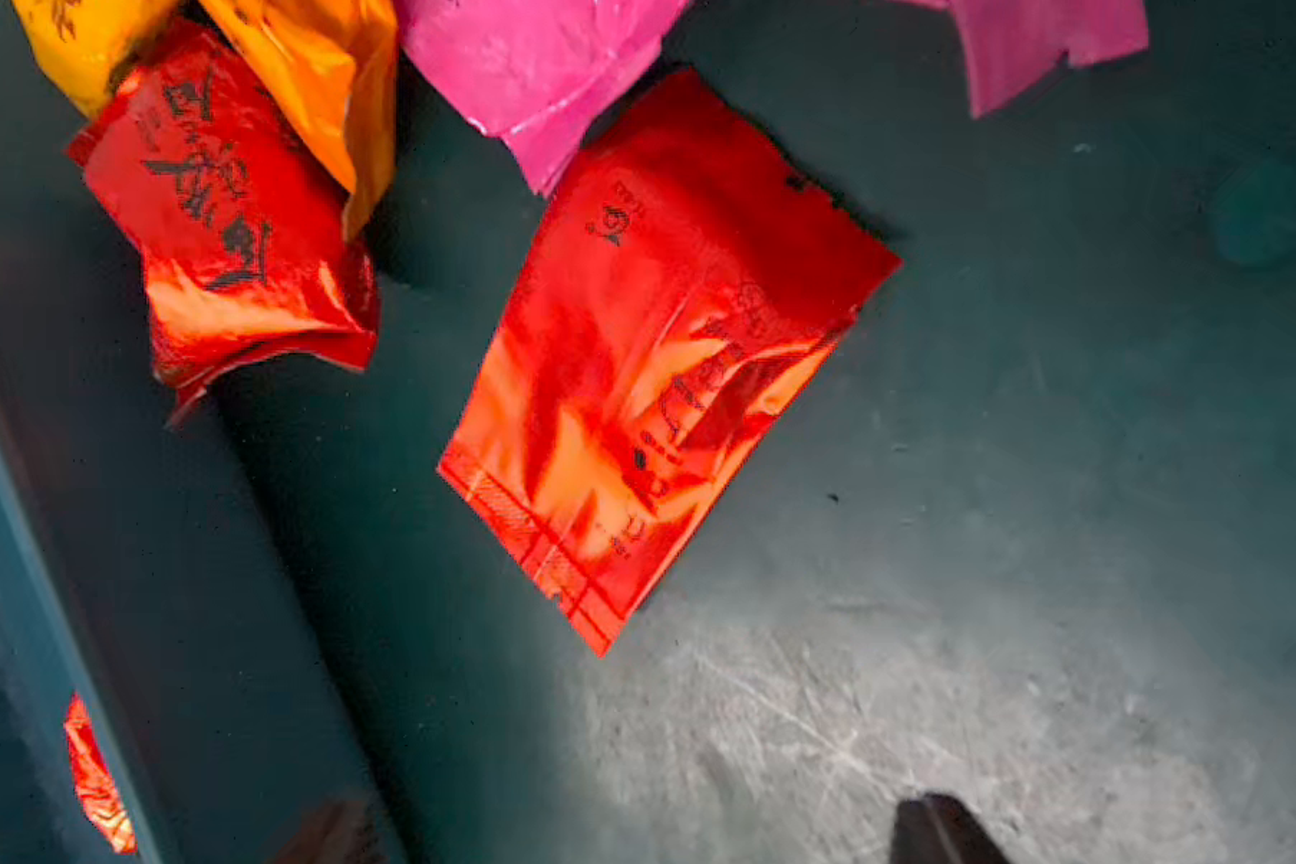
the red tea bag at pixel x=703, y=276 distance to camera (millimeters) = 169
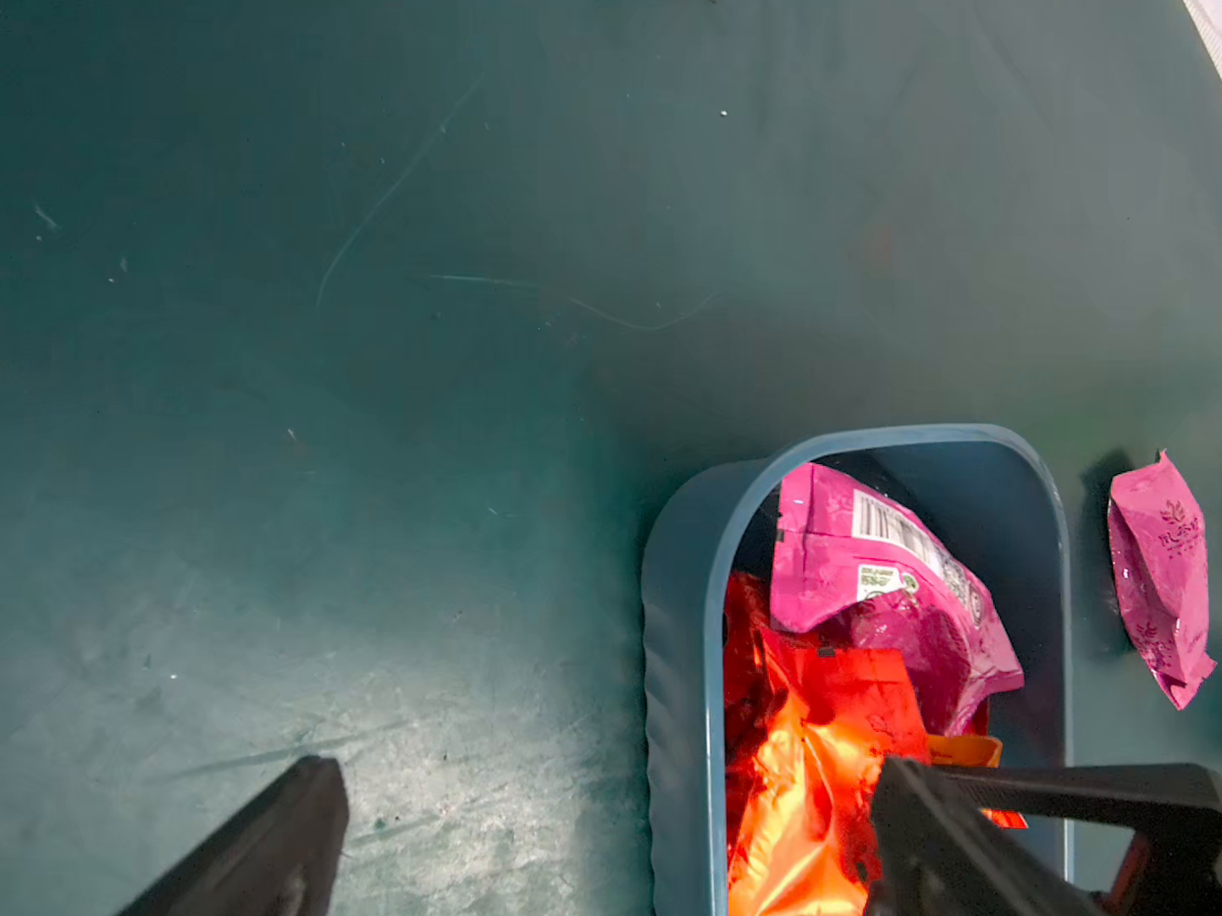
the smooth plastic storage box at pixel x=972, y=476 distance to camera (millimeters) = 218
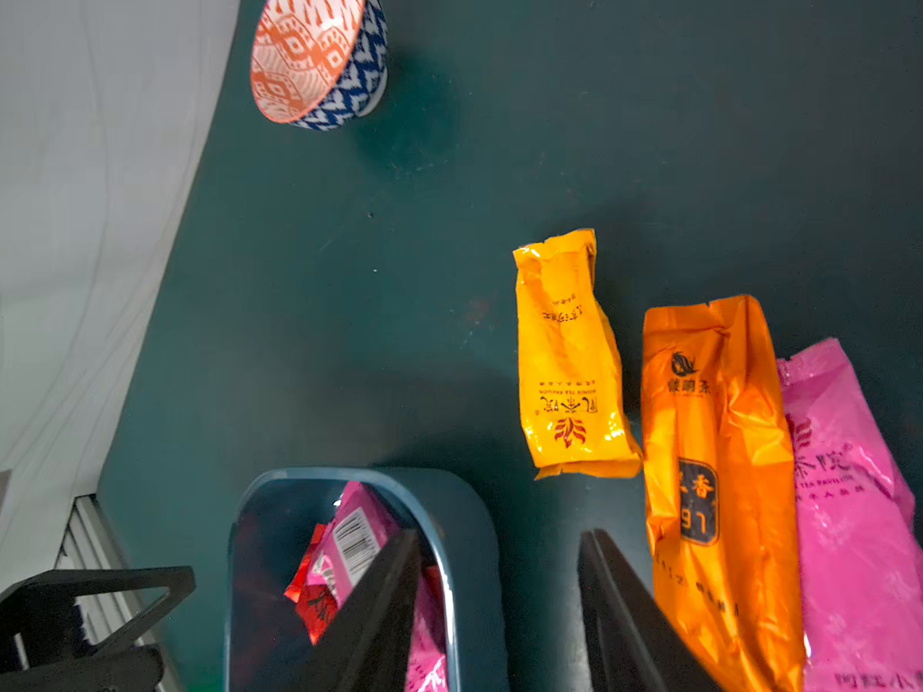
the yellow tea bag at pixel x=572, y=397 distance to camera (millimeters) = 179
